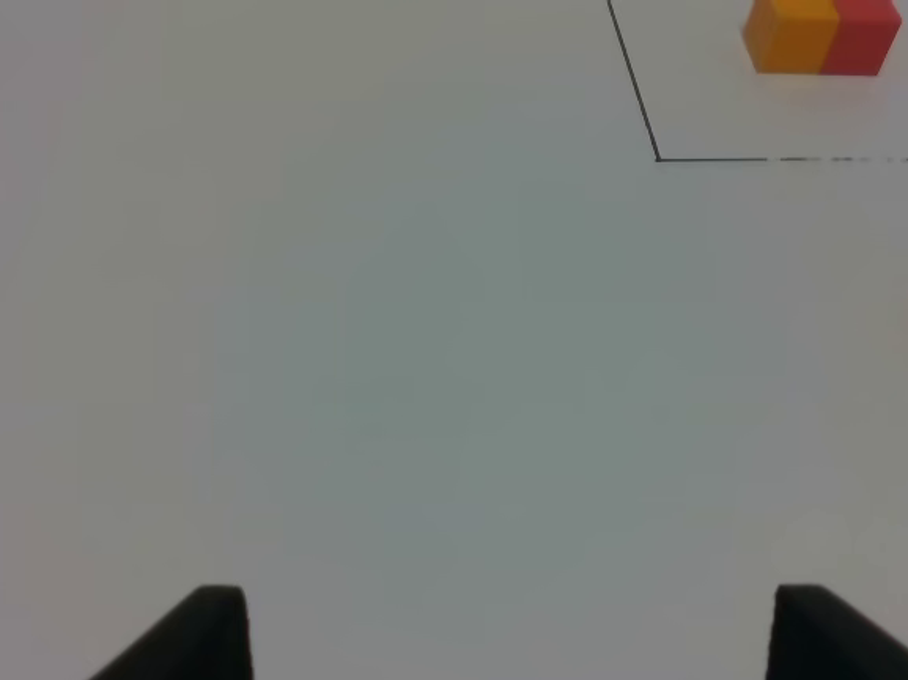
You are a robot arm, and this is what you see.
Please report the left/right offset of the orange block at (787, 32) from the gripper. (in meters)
Right by 0.15 m.

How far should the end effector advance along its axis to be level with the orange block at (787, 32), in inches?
About 16 in.

